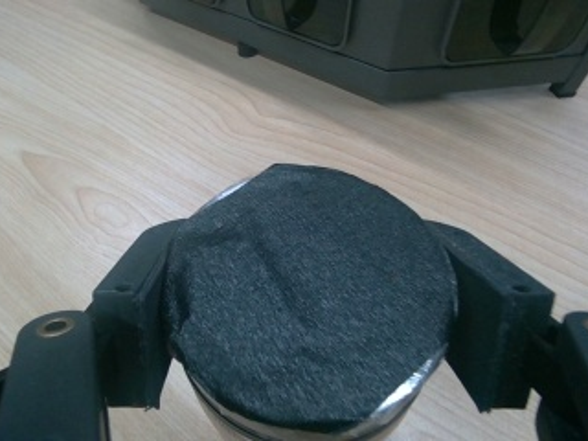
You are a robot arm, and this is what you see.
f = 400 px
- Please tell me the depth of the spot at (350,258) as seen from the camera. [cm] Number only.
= 7.9
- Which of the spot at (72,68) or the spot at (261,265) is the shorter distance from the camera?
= spot at (261,265)
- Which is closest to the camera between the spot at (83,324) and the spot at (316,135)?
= spot at (83,324)
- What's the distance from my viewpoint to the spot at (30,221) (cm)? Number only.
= 24.0
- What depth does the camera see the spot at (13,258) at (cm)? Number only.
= 22.2
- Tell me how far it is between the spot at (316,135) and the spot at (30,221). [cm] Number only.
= 19.9
